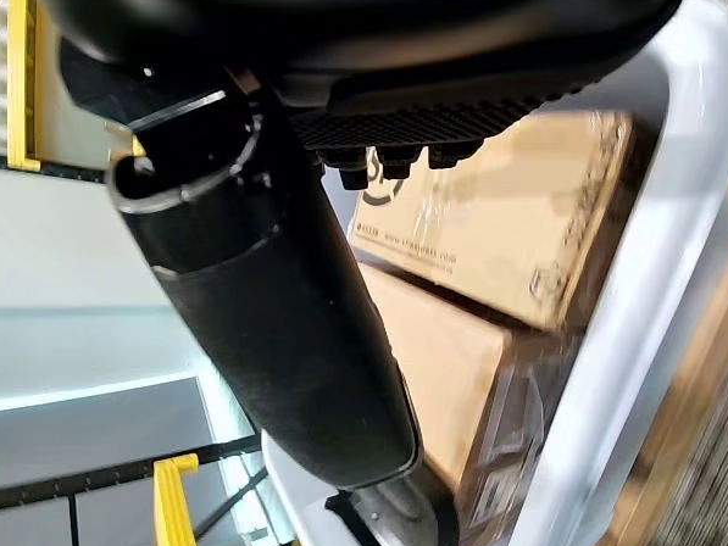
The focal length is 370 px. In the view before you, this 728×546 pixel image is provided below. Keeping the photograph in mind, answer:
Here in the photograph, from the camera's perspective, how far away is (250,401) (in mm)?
71

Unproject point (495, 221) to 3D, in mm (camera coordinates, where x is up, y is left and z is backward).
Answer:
(38, -95, -267)

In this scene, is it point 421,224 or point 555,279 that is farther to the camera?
point 421,224

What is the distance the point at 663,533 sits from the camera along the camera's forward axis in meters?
0.48

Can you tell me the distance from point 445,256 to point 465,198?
0.161ft

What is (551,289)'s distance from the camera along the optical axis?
0.23m

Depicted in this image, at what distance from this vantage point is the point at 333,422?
7.4 centimetres

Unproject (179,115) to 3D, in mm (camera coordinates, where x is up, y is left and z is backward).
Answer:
(20, 24, -48)

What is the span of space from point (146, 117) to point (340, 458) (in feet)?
0.24

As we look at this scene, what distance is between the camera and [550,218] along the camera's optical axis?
233 mm

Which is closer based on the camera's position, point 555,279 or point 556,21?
point 556,21

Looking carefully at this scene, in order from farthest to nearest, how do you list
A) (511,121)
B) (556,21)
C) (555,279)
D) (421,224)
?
(421,224)
(555,279)
(511,121)
(556,21)

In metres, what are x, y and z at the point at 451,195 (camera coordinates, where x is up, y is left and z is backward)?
(0.063, -0.071, -0.299)

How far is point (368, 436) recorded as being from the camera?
79 mm

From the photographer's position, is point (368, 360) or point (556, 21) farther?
point (368, 360)

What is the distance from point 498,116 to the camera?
6.5 centimetres

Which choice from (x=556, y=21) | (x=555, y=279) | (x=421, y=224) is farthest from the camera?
(x=421, y=224)

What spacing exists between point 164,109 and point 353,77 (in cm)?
2.5

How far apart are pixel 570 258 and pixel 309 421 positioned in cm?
20.7

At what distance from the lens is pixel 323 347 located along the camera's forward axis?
0.07 m

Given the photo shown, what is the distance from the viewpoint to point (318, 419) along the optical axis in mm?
74

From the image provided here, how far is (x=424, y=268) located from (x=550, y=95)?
10.49 inches
